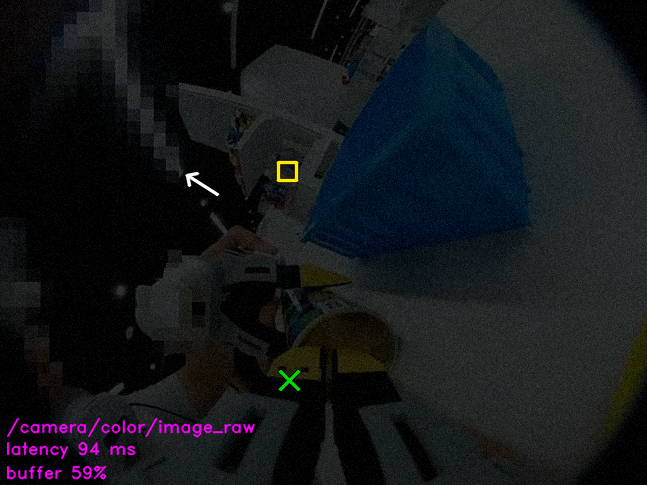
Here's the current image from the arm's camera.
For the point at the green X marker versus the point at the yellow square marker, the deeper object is the point at the yellow square marker.
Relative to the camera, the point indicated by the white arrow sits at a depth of 2.83 m.
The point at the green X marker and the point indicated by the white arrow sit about 3.88 m from each other.
